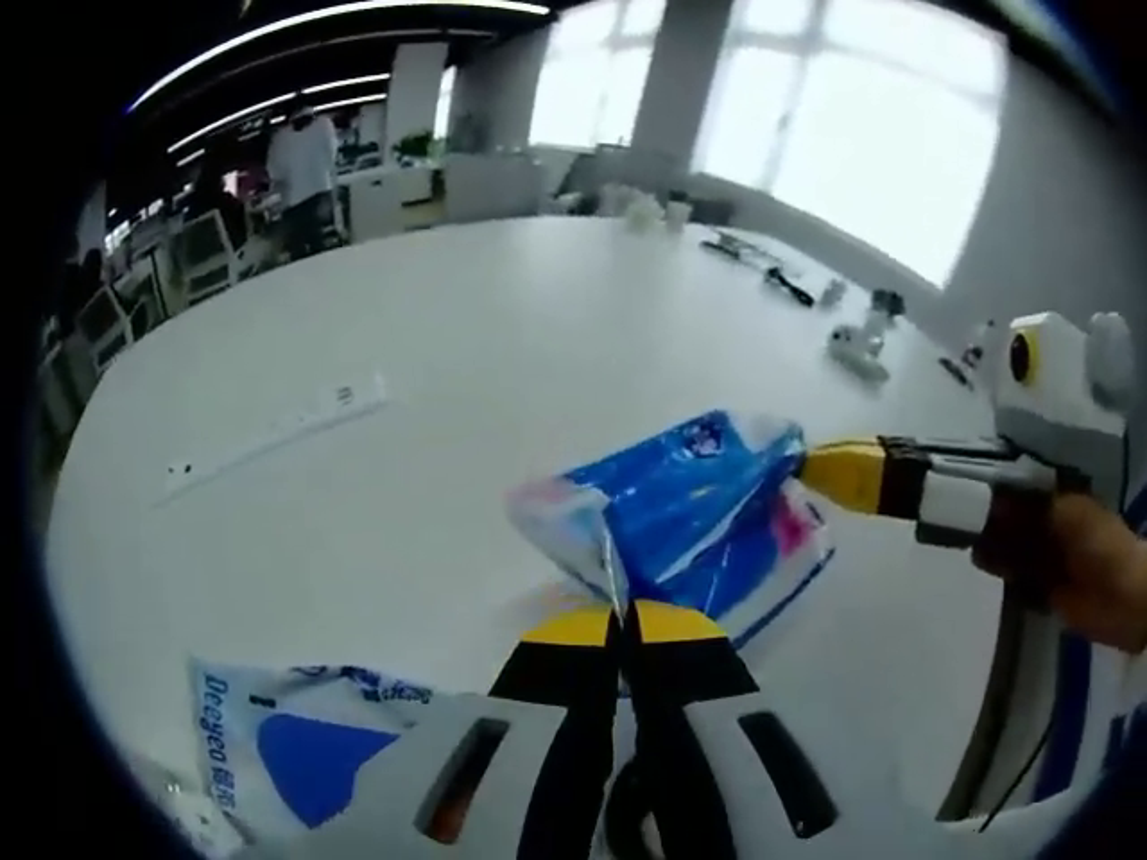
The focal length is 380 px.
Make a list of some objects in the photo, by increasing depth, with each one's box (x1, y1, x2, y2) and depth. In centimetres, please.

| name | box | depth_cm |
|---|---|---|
| white blue plastic bag | [507, 410, 833, 647] | 14.5 |
| white power strip | [158, 374, 387, 505] | 28.5 |
| white cup | [819, 278, 848, 308] | 81.8 |
| white cup | [665, 201, 694, 233] | 96.9 |
| chair | [444, 154, 545, 224] | 138.6 |
| white cup | [597, 183, 625, 217] | 155.8 |
| chair | [323, 186, 349, 249] | 182.0 |
| green potted plant | [391, 129, 434, 165] | 201.9 |

